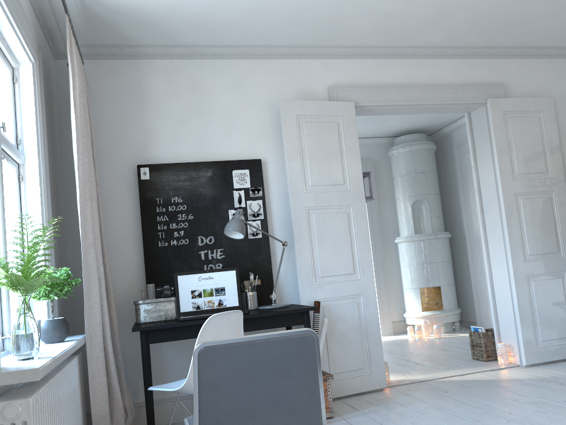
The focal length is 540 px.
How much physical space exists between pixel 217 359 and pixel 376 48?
3.58 m

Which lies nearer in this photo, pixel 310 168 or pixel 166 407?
pixel 166 407

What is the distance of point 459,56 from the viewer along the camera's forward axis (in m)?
4.90

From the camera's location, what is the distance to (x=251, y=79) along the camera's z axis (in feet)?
14.6

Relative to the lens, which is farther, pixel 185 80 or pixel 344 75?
pixel 344 75

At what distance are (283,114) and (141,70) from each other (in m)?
1.15

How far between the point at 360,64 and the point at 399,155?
3.07m

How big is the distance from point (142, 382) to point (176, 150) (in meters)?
1.74

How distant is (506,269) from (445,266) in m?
2.53

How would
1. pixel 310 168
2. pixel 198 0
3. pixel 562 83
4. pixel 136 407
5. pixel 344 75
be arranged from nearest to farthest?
pixel 198 0
pixel 136 407
pixel 310 168
pixel 344 75
pixel 562 83

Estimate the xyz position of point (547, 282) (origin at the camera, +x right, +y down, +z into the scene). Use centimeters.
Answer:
(231, 61, 473)

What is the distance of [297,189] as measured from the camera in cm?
423

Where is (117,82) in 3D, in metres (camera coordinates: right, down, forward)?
(-1.26, -0.99, 4.19)

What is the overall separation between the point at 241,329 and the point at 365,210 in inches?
71.9

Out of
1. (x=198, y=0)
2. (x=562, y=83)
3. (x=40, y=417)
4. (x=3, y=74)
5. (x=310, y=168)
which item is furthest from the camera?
(x=562, y=83)

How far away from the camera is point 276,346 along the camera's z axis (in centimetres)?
180

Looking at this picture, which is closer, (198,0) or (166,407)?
(198,0)

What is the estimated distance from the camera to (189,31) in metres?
4.02

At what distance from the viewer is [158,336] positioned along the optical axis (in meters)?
3.31

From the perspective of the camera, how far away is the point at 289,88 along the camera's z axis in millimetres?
4507

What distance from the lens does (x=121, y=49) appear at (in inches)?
163

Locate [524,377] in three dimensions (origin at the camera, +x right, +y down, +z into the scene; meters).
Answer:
(1.89, 1.29, 4.22)

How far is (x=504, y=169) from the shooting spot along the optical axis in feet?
15.7
